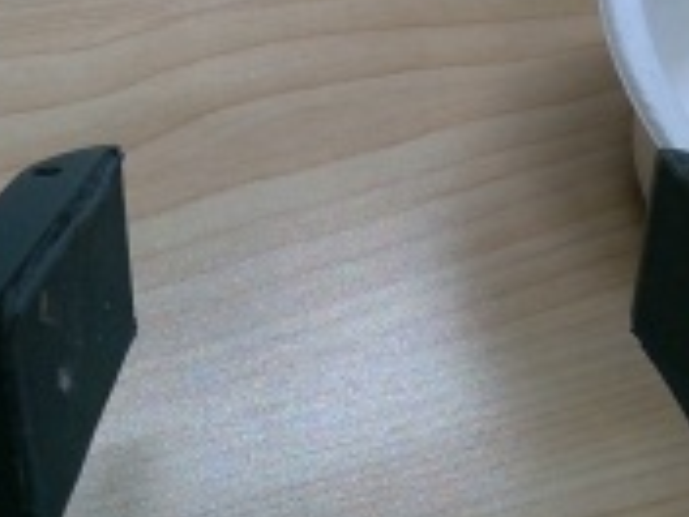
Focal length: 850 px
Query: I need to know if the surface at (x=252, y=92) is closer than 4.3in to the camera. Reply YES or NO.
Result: NO
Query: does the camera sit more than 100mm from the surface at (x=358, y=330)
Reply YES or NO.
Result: YES
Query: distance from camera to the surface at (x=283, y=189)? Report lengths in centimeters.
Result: Somewhere near 16.9cm.
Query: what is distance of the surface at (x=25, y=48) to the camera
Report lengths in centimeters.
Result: Looks like 17.5cm.
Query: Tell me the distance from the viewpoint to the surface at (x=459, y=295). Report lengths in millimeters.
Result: About 165mm from the camera.
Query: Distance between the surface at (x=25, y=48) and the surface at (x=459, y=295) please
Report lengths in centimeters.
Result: They're about 10.3cm apart.
